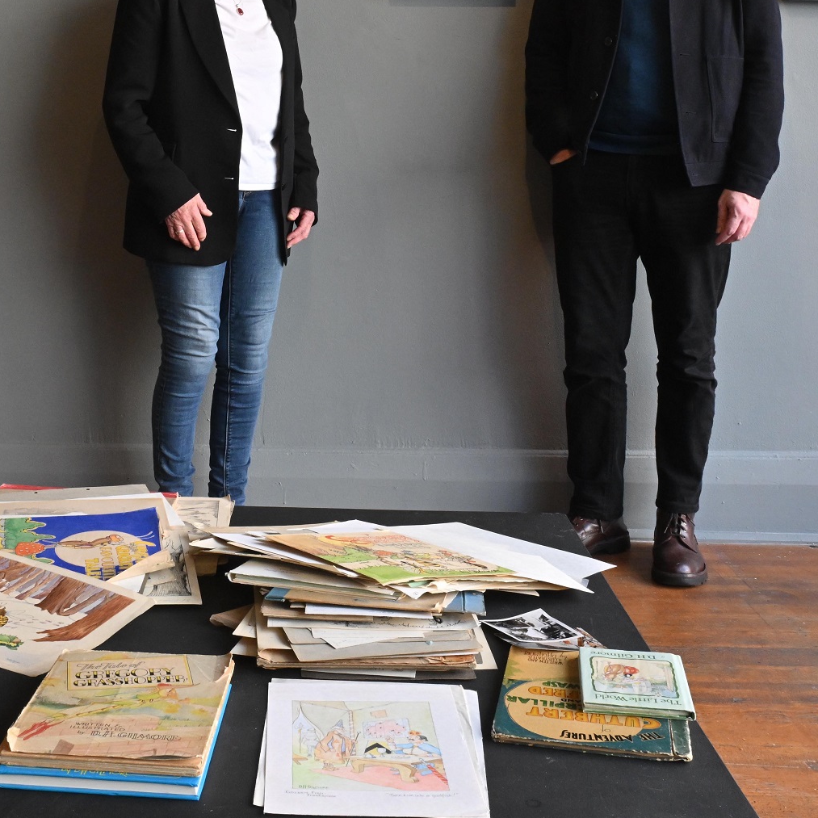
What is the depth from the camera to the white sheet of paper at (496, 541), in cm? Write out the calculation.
Edge pixels: (394, 529), (612, 565)
Physical span across the view ≈ 29.3 cm
Span in pixels = √((612 − 394)² + (565 − 529)²) = 221 px
Focal length ≈ 1040 px
Distance = focal length × physical span ÷ span in pixels = 1040 × 29.3 ÷ 221 = 137.9 cm
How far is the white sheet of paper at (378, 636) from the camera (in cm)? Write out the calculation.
Edge pixels: (311, 634), (430, 632)
Physical span across the view ≈ 12.2 cm
Span in pixels = √((430 − 311)² + (634 − 632)²) = 119 px
Distance = focal length × physical span ÷ span in pixels = 1040 × 12.2 ÷ 119 = 106.6 cm
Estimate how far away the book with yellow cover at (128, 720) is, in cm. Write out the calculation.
Edge pixels: (0, 759), (230, 658)
Physical span across the view ≈ 22.7 cm
Span in pixels = √((230 − 0)² + (759 − 658)²) = 251 px
Distance = focal length × physical span ÷ span in pixels = 1040 × 22.7 ÷ 251 = 94.1 cm
